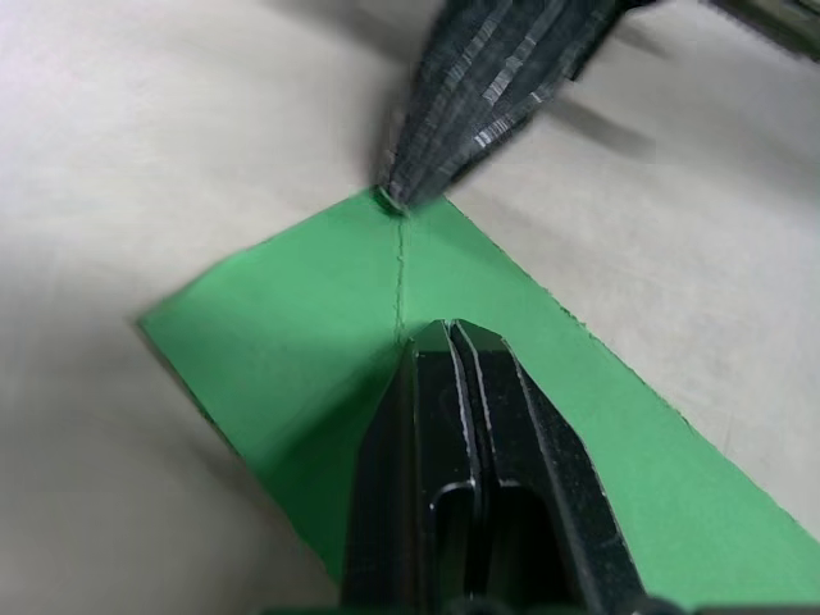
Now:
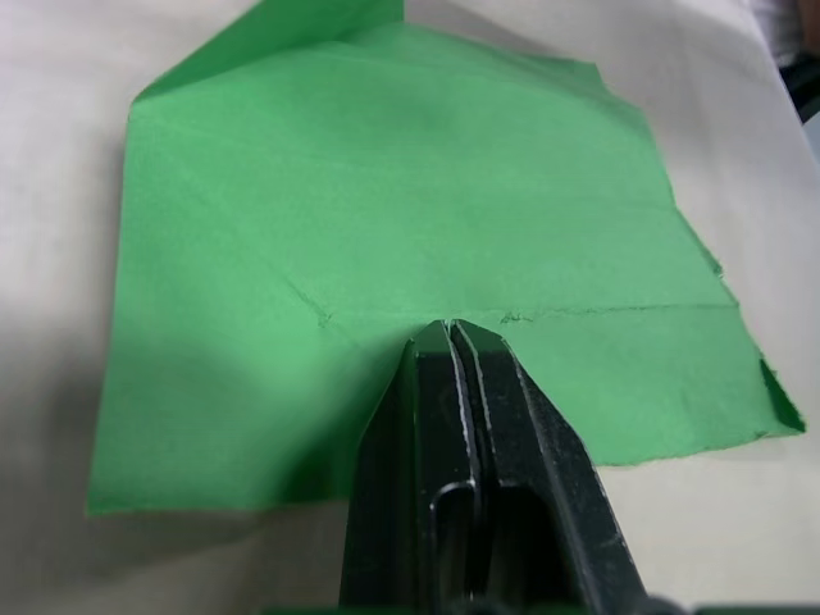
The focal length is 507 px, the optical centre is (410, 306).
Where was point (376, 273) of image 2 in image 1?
hidden
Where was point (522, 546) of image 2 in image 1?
on the gripper
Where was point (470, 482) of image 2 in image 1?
on the gripper
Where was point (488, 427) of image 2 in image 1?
on the gripper
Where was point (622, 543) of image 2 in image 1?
on the gripper
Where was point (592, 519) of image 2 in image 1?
on the gripper
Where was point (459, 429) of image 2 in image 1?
on the gripper
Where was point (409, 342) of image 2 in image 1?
on the gripper
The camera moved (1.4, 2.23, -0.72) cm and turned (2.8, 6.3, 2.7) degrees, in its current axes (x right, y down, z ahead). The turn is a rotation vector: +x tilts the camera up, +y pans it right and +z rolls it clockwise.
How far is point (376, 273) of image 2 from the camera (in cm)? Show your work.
In image 1: hidden, so can't triangulate
Depth by eye ≈ 10.4 cm
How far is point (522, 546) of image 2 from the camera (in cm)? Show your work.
In image 1: it moves with the camera, so can't triangulate
Depth by eye ≈ 6.0 cm
